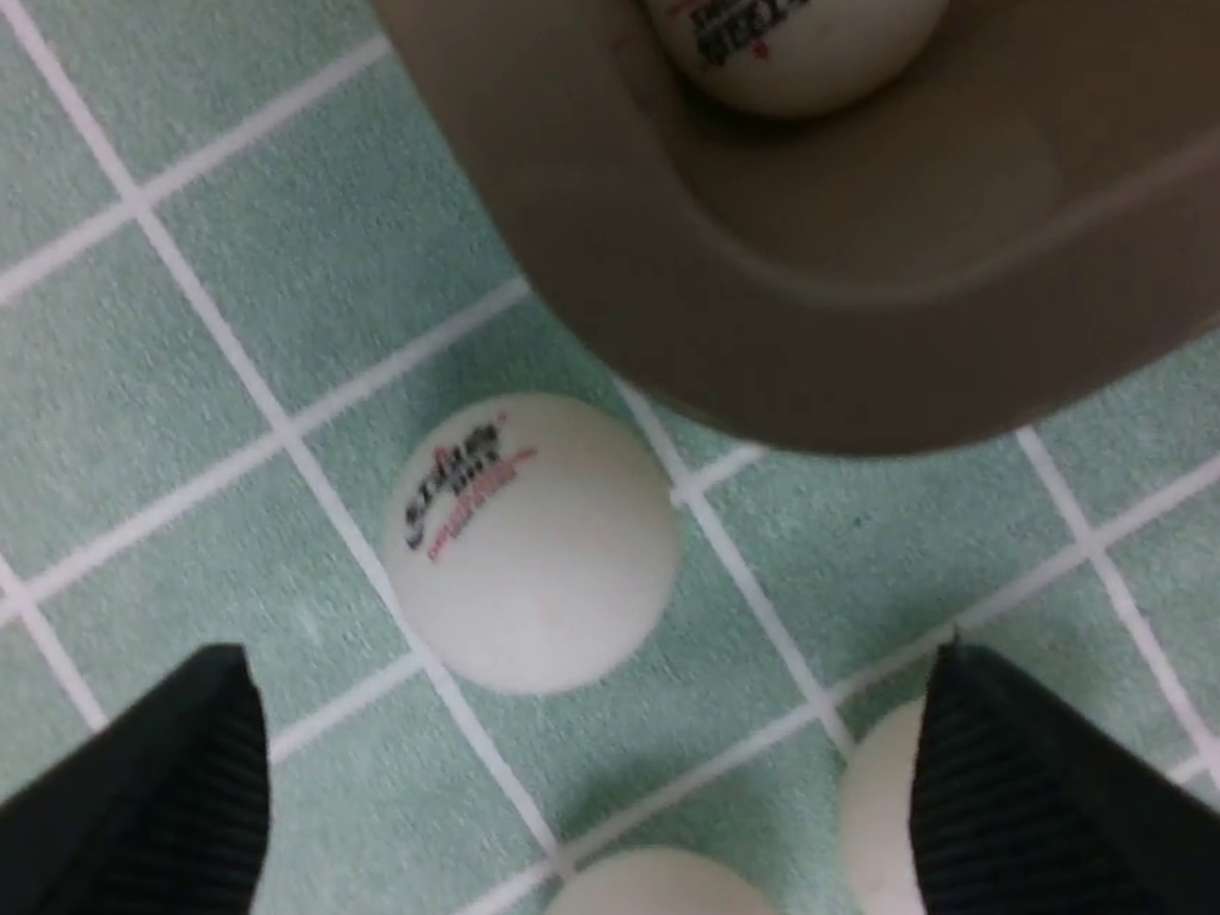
<question>What is the depth value of the logo ball at pixel (533,541) (cm)?</question>
<answer>about 15.9 centimetres</answer>
<question>How wide is the logo ball at pixel (533,541), for grasping purposes (cm)?</question>
<answer>about 3.9 centimetres</answer>
